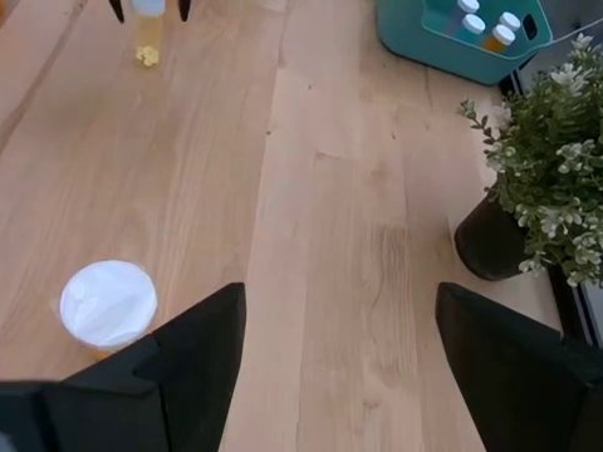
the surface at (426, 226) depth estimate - 15.0 inches.
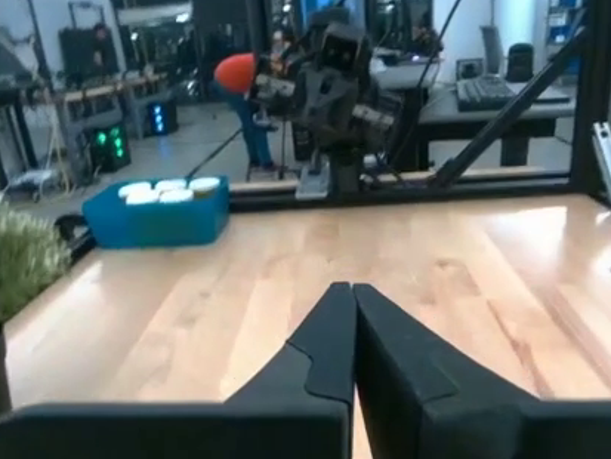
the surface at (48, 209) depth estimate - 138.5 inches.
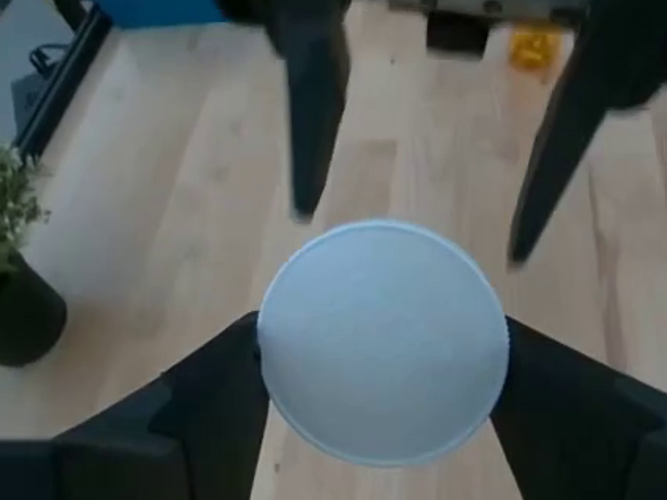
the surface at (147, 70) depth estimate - 20.8 inches.
